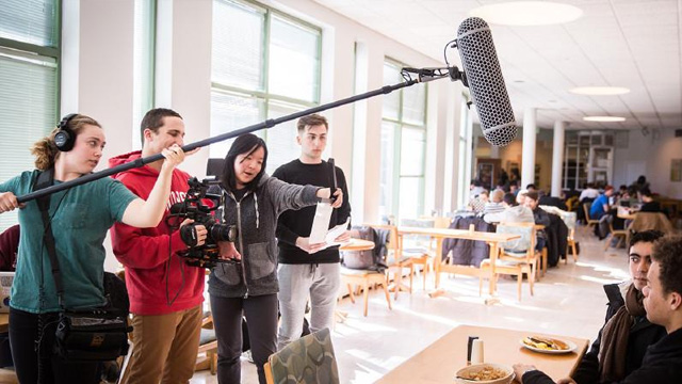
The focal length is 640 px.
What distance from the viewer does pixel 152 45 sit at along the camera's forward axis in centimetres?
484

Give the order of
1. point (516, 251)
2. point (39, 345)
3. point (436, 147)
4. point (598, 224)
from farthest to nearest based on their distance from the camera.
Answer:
point (598, 224) > point (436, 147) > point (516, 251) > point (39, 345)

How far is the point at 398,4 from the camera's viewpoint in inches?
260

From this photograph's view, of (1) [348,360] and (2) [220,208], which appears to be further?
(1) [348,360]

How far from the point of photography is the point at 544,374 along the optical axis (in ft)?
7.23

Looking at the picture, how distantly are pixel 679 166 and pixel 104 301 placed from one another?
2342 cm

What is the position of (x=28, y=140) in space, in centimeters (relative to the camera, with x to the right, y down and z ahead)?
(-194, -32, 396)

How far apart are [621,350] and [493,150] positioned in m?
22.5

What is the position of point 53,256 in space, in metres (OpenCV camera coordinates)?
(-1.00, 0.22, 2.21)

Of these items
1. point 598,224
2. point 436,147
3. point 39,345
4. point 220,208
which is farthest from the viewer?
point 598,224

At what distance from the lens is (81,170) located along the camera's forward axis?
7.57 feet

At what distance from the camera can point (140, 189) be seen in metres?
2.60

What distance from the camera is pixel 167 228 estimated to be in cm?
265

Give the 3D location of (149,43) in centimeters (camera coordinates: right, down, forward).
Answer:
(-145, -113, 483)

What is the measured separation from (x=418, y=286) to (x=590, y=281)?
2776 millimetres

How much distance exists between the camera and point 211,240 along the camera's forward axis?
2.54 m

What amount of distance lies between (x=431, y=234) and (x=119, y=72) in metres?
4.56

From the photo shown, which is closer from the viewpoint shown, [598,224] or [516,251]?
[516,251]

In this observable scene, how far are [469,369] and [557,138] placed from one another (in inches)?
707

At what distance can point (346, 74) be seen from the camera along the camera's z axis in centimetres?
729

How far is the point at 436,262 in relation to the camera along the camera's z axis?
8219mm

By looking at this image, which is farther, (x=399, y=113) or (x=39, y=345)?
(x=399, y=113)

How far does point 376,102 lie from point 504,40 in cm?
181
